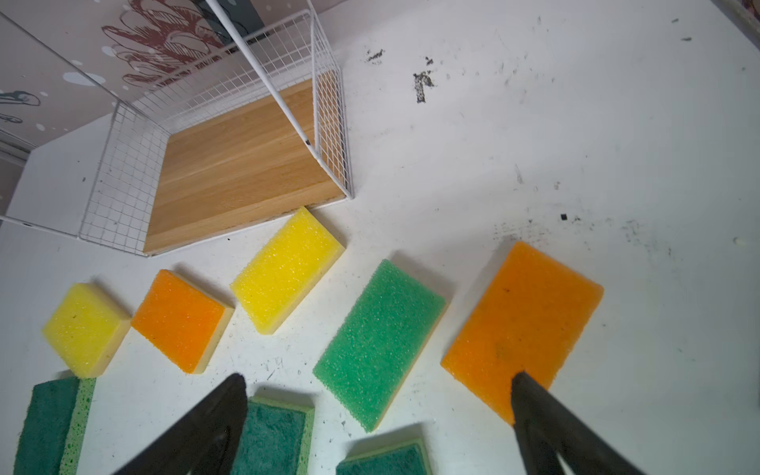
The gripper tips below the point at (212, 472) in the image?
No.

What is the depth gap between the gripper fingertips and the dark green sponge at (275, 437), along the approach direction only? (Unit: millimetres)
Roughly 68 millimetres ahead of the tips.

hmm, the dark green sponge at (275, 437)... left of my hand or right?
I'd say left.

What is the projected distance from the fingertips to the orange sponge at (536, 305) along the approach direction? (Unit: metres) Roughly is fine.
That'd be 0.10 metres.

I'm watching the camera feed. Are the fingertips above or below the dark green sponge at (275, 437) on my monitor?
In the picture, the fingertips are above the dark green sponge at (275, 437).

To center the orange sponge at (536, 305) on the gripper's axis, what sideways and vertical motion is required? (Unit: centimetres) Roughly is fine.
The gripper should go 12 centimetres right and 5 centimetres down.

